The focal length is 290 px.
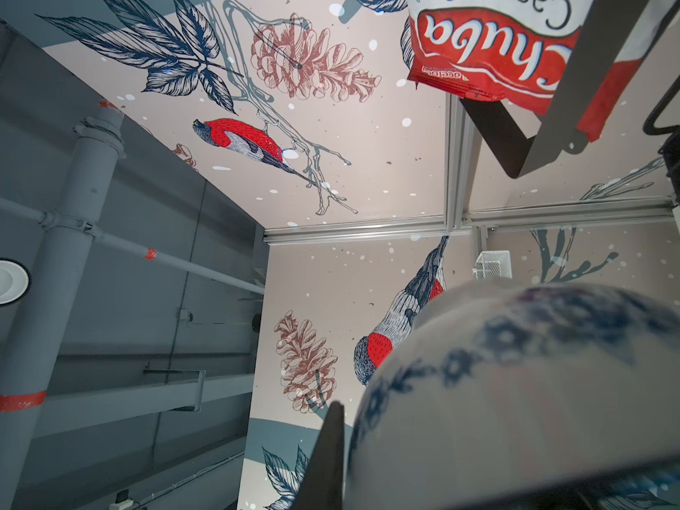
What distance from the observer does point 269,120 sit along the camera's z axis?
1.563ft

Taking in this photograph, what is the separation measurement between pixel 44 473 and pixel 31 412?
123.1cm

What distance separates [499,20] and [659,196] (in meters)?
0.658

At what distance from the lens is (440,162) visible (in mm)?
524

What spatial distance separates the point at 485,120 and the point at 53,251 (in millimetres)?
1805

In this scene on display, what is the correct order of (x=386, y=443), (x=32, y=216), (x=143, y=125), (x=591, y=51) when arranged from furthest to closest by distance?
(x=32, y=216), (x=143, y=125), (x=591, y=51), (x=386, y=443)

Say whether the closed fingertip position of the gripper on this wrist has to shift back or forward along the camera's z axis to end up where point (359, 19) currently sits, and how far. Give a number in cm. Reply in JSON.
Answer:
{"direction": "forward", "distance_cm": 22.4}

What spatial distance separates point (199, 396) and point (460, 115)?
105.04 inches

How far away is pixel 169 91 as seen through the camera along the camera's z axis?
0.442 meters

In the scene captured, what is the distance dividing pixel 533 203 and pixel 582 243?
0.446 ft

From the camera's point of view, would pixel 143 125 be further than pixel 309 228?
No

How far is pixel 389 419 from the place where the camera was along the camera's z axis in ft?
0.209

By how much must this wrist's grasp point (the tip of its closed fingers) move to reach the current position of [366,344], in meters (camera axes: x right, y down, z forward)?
(0.062, 0.159, 0.616)

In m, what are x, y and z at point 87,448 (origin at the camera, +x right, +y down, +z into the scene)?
(-1.814, 1.307, 2.201)

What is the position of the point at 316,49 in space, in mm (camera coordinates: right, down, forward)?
(-28, -241, 357)

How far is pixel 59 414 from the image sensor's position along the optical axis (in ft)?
5.205

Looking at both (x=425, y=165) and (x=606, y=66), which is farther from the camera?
(x=425, y=165)

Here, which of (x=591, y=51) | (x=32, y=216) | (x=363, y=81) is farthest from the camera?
(x=32, y=216)

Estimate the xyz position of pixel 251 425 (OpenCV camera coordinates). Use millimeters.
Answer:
(-222, 407, 749)

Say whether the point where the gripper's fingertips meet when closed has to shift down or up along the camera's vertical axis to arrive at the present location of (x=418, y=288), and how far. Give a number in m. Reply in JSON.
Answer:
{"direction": "down", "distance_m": 0.030}

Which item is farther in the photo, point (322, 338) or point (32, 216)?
point (32, 216)

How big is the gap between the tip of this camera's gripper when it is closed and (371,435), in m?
0.030

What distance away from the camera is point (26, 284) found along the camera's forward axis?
118.3 centimetres

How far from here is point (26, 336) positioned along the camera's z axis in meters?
1.279

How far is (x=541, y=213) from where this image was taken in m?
0.629

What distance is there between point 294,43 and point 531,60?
27.5 centimetres

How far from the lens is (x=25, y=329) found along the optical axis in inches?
50.51
